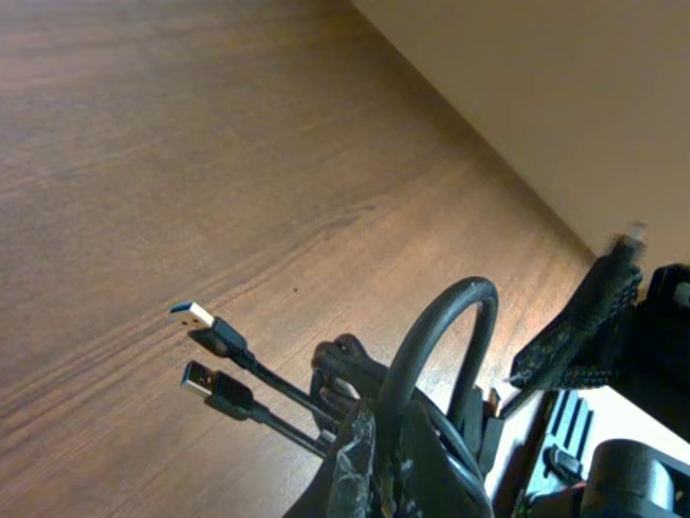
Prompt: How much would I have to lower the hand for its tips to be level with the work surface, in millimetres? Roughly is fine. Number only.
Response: 294

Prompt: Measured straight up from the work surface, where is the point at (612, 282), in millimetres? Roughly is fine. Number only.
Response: 285

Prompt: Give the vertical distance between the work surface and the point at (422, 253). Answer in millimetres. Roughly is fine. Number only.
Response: 0

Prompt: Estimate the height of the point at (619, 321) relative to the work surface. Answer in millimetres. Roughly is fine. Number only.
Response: 272

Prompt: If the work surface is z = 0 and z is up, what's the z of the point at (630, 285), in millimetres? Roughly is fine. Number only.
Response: 286

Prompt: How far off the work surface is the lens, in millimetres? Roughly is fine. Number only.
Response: 376

